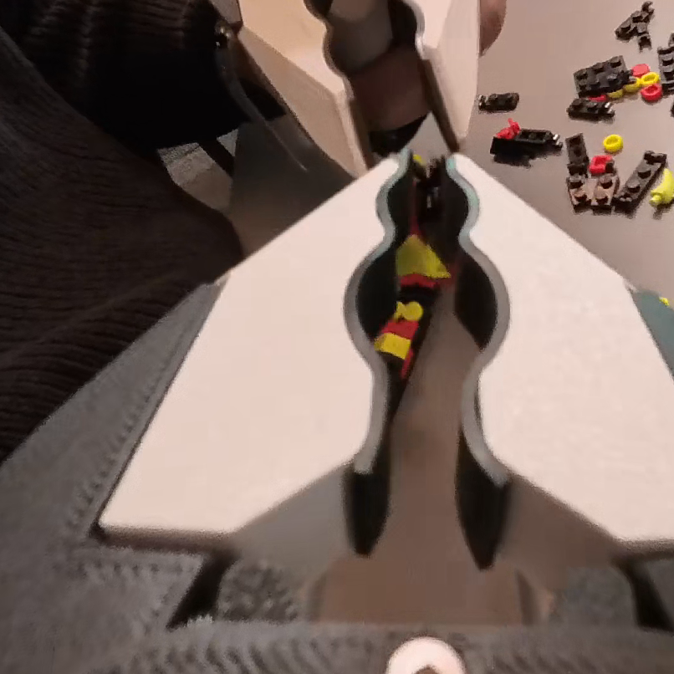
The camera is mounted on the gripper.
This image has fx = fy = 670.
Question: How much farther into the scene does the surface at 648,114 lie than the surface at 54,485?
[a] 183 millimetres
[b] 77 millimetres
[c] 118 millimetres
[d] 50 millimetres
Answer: a

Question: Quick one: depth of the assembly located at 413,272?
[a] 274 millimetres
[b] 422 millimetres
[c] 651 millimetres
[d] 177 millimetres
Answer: a

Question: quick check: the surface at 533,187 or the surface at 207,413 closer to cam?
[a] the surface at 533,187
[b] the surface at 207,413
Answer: b

